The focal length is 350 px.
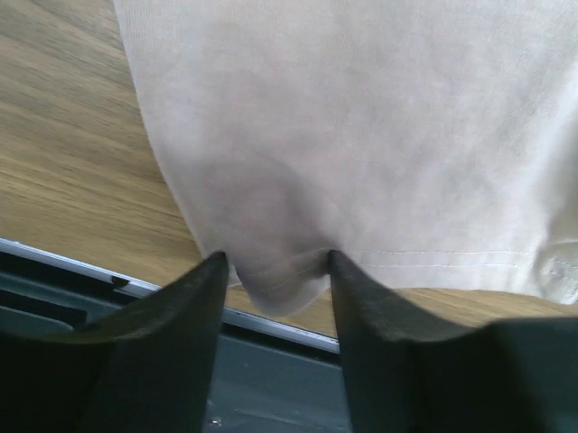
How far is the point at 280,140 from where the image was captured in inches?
4.68

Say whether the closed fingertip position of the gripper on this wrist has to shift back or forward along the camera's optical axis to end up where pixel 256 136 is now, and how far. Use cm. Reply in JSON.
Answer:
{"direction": "back", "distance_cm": 3.1}

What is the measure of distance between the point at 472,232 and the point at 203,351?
0.11 m

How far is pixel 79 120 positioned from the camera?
0.12 metres

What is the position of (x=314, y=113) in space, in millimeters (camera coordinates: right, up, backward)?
(7, 35, -114)

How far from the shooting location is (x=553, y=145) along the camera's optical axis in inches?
4.73

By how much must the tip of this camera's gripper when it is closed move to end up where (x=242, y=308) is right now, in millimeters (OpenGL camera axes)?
(-18, -25, -19)

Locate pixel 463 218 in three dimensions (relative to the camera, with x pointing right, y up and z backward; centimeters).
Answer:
(6.8, 0.1, -13.8)

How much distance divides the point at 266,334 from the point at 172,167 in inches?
3.89

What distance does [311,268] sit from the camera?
0.15 m

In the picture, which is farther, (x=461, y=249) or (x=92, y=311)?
(x=92, y=311)

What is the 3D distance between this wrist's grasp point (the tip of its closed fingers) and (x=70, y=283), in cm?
9.7

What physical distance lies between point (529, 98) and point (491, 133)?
14 millimetres

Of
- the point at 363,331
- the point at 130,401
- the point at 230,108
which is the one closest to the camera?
the point at 130,401

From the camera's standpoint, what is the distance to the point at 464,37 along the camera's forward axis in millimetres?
101

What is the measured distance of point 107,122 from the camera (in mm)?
117

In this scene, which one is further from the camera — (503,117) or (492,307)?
(492,307)

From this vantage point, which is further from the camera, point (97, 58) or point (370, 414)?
point (97, 58)

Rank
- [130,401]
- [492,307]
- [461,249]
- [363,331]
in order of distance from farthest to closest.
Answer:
[492,307] → [461,249] → [363,331] → [130,401]

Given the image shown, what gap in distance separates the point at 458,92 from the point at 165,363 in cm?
11.4

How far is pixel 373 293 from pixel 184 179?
0.250 feet

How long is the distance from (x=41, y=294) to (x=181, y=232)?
0.269 ft

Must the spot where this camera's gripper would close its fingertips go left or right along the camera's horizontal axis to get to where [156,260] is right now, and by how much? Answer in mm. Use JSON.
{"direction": "left", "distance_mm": 52}

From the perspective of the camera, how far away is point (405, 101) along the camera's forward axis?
11.2 centimetres

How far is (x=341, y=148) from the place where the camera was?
0.396ft

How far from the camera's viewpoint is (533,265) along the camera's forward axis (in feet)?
0.50

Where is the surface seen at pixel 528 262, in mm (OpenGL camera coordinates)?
(102, -17, -151)
